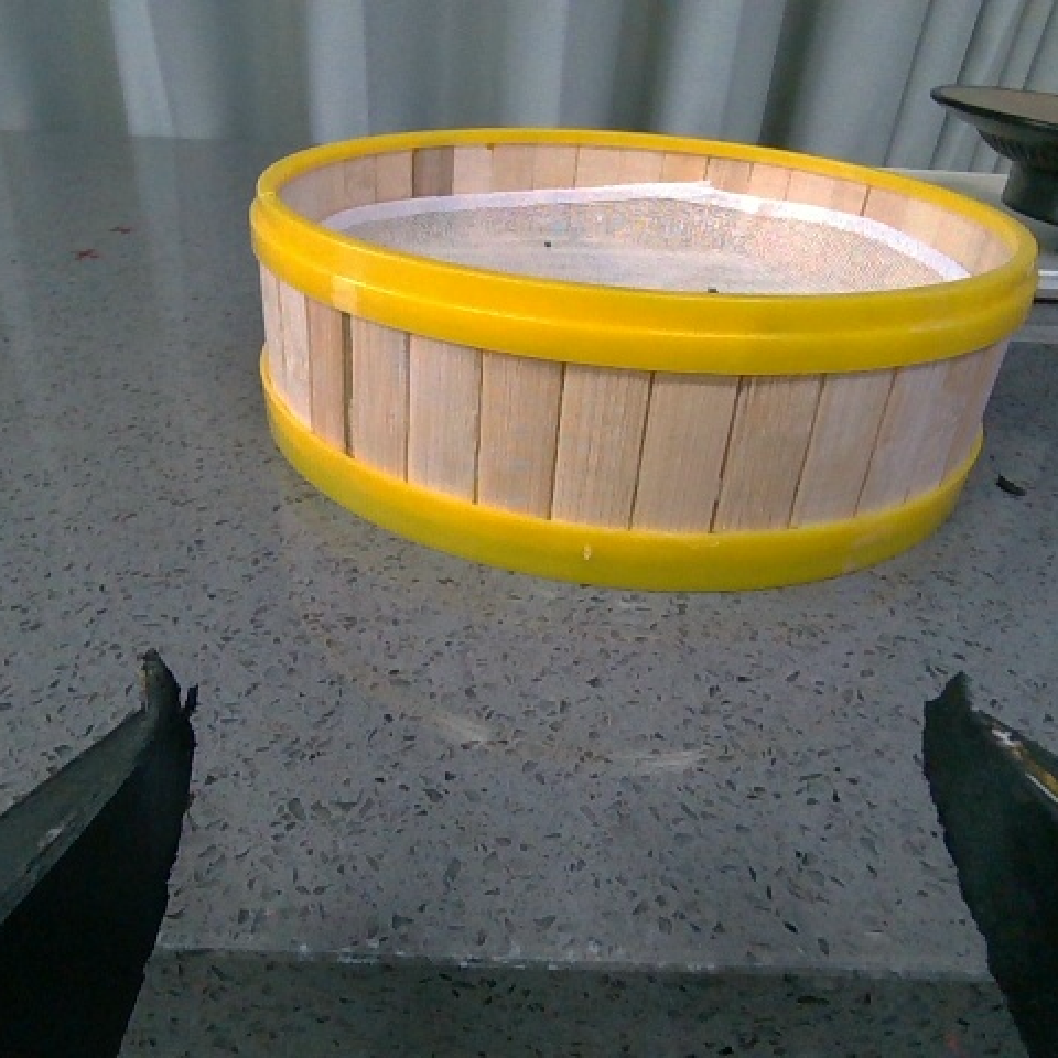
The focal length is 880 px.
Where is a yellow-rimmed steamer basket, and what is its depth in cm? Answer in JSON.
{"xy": [552, 428], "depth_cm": 18.3}
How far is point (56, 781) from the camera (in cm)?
8.1
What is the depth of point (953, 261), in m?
0.27
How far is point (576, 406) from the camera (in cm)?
17.9
